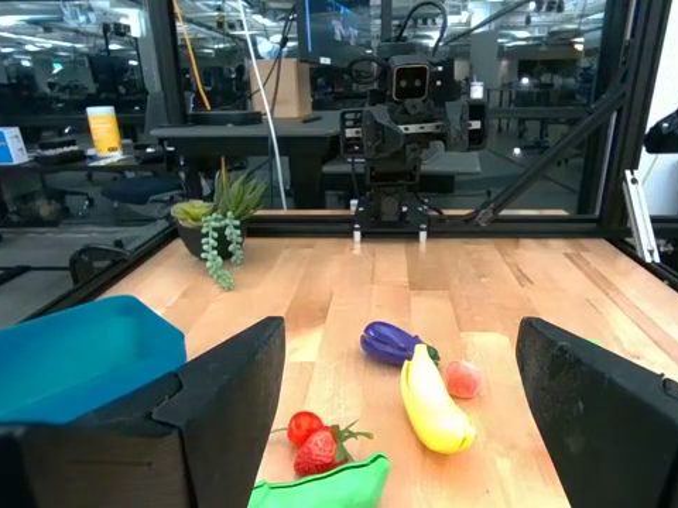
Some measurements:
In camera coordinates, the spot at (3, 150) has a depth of 193.1 centimeters.
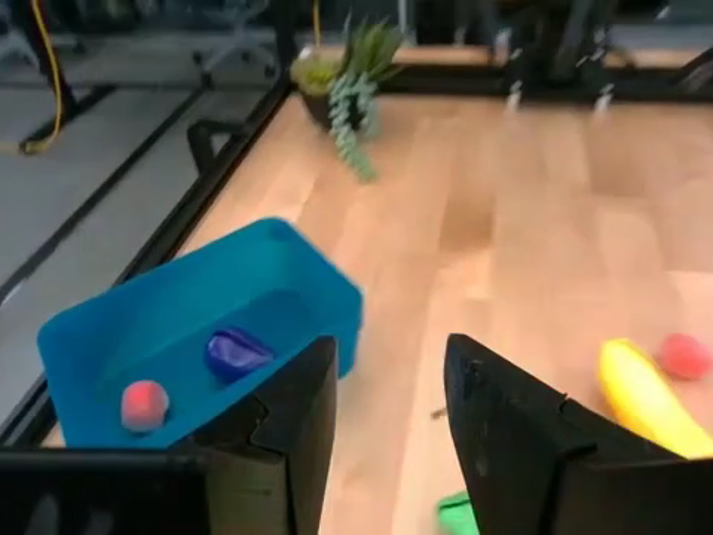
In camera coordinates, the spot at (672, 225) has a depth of 43.2 centimeters.
